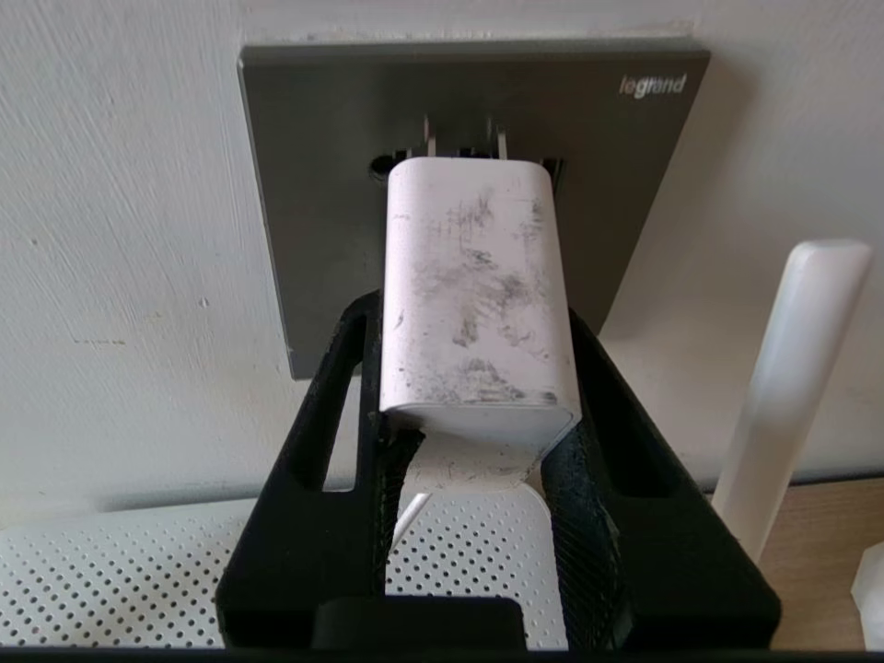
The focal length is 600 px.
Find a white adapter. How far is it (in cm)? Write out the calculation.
Position in the image: (473, 284)
Opposite edges: (383, 303), (567, 308)
Size in the image = sqrt((567 - 383)^2 + (308 - 303)^2) = 184 px
Real size ≈ 3.1 cm
Distance from the camera = focal length * real size / size in the image = 600 * 3.1 / 184 = 10.1 cm
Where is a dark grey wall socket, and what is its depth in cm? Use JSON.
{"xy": [315, 185], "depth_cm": 12.5}
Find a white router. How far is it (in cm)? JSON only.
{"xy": [94, 590], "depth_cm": 20.0}
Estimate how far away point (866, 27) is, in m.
0.122
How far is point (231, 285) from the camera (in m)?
0.156
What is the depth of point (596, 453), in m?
0.087
